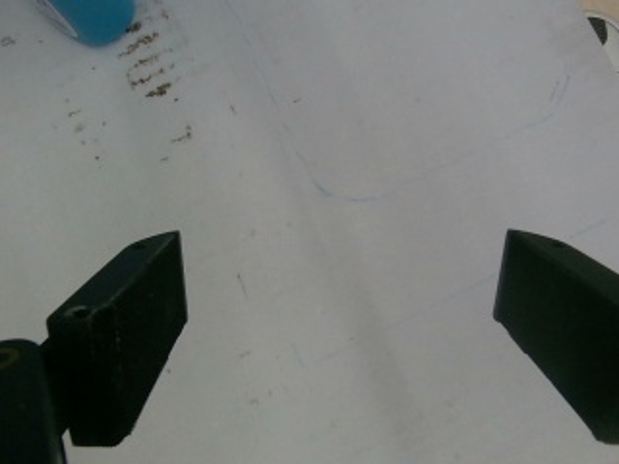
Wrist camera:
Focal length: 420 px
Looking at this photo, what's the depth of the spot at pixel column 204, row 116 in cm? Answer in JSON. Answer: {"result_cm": 25.3}
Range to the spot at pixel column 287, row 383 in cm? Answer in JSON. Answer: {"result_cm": 23.8}
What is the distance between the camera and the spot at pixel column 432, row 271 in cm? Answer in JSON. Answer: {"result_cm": 24.5}
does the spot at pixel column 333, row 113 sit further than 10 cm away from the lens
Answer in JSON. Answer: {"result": true}
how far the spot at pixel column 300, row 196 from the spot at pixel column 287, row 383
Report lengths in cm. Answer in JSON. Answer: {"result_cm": 10.8}
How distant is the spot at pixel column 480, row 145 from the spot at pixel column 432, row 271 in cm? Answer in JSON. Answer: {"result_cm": 8.1}
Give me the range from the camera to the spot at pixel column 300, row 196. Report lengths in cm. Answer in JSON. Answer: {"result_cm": 24.9}
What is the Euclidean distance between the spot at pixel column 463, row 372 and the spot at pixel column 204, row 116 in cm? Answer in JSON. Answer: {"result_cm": 21.3}
